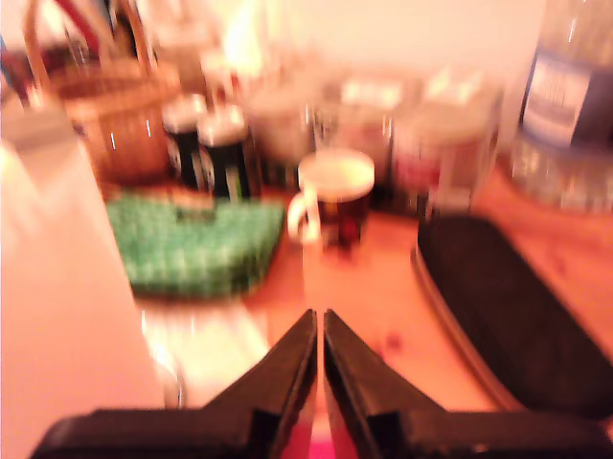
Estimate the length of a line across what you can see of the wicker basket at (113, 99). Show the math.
Actual size ≈ 20.1 cm
Opposite edges: (34, 98), (178, 80)
Size in the image = √((178 − 34)² + (98 − 80)²) = 145 px
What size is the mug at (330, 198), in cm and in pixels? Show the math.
Actual size ≈ 11.2 cm
Opposite edges: (321, 242), (341, 149)
Size in the image = √((341 − 321)² + (242 − 149)²) = 95 px
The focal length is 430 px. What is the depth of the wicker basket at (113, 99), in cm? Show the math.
Distance = focal length × actual size ÷ size in the image = 430 × 20.1 ÷ 145 = 59.6 cm
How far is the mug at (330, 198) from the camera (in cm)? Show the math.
Distance = focal length × actual size ÷ size in the image = 430 × 11.2 ÷ 95 = 50.7 cm
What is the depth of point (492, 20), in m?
0.561
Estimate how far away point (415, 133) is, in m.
0.451
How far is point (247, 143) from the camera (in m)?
0.516
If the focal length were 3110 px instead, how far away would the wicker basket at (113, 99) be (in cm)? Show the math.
Distance = focal length × actual size ÷ size in the image = 3110 × 20.1 ÷ 145 = 431.1 cm
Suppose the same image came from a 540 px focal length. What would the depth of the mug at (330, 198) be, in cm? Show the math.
Distance = focal length × actual size ÷ size in the image = 540 × 11.2 ÷ 95 = 63.7 cm
